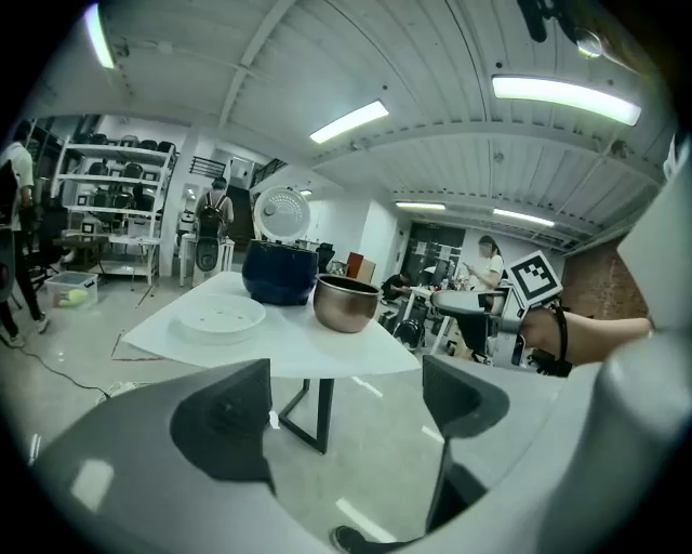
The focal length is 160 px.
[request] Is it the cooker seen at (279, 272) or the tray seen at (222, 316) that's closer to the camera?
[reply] The tray
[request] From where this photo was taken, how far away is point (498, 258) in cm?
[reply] 123.4 centimetres
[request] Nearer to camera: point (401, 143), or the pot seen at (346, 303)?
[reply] The pot seen at (346, 303)
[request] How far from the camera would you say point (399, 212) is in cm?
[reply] 457.7 centimetres
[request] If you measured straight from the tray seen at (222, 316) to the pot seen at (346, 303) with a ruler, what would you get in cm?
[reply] 33.9 centimetres
